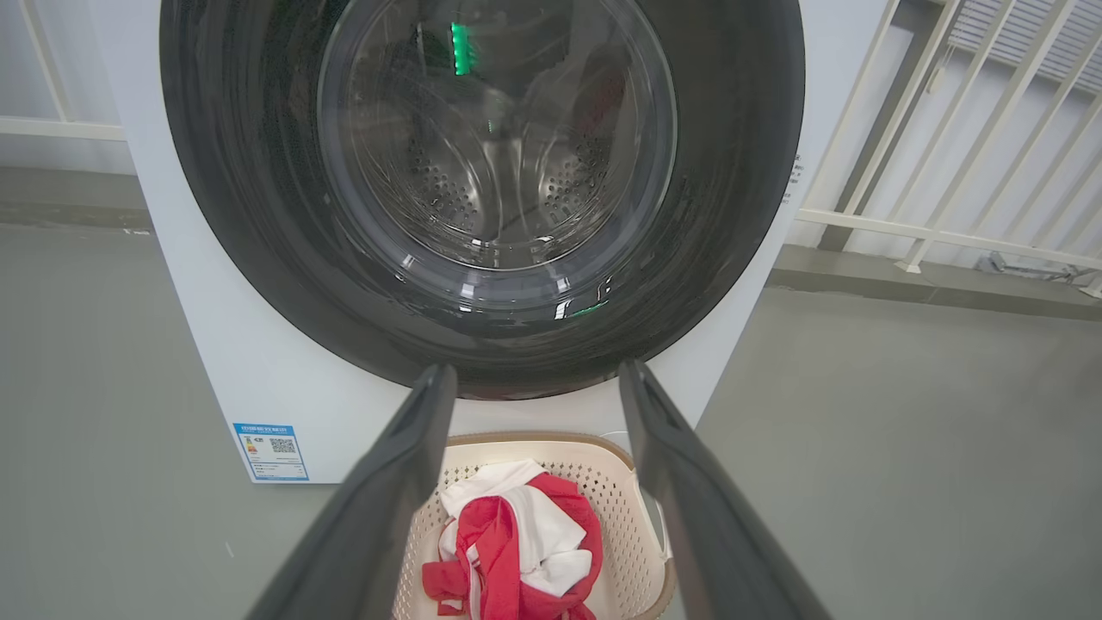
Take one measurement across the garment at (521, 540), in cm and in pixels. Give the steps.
True size ~ 19.0 cm
Edge pixels: (441, 540), (600, 540)
Size in pixels = 600 - 441 = 159 px
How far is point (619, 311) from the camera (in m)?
0.432
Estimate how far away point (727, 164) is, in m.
0.357
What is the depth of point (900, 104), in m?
1.264
